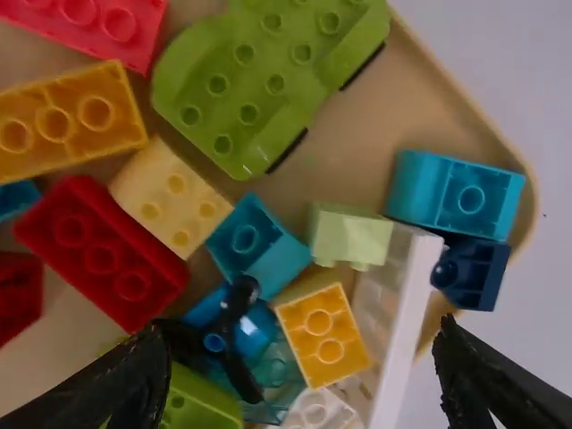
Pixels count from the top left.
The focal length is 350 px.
how far till the fingertips are even with the orange block at pixel 68,123
Report lengths in m. 0.070
From the wrist cam's point of view, where is the pale yellow block at pixel 171,197 relative to the gripper's aim, horizontally and vertically (m)? Count right and down as positive. [-0.052, -0.015]
How far to go forward till I'm level with the pale yellow block at pixel 171,197 (m)? 0.066
Left or right of the gripper: the orange block at pixel 68,123? left
Up or down from the gripper's aim in the wrist cam: how far to the orange block at pixel 68,123 (m)? Count down as positive. -0.046
